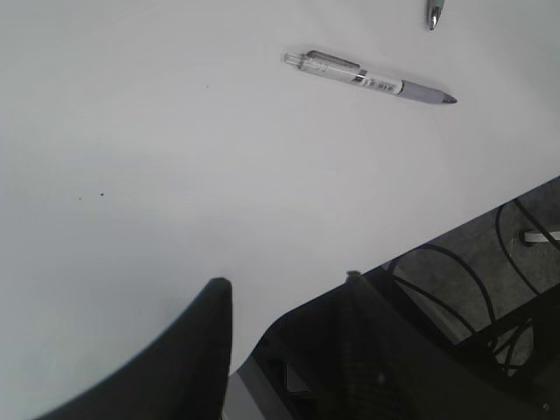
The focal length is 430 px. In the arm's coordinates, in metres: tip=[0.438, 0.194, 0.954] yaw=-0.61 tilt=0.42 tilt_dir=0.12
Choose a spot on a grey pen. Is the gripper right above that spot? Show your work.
Grey pen: pixel (436, 15)
Spot straight below the gripper: (198, 217)
Gap right in the picture ≈ 0.191 m
Gap up in the picture ≈ 0.156 m
Picture right, in the arm's axes = (cos(yaw), sin(yaw)) = (cos(-0.61), sin(-0.61)) = (0.820, -0.573)
Picture up, in the arm's axes = (-sin(yaw), cos(yaw)) = (0.573, 0.820)
Move = gap right × picture right + gap up × picture up = 0.191 × (0.820, -0.573) + 0.156 × (0.573, 0.820) = (0.246, 0.018) m
Goal = tip + move = (0.438, 0.194) + (0.246, 0.018) = (0.684, 0.212) m
Distance to move = √(0.246² + 0.018²) = 0.247 m
Lined up (within 0.02 m)? 0.247 ≥ 0.02, so no
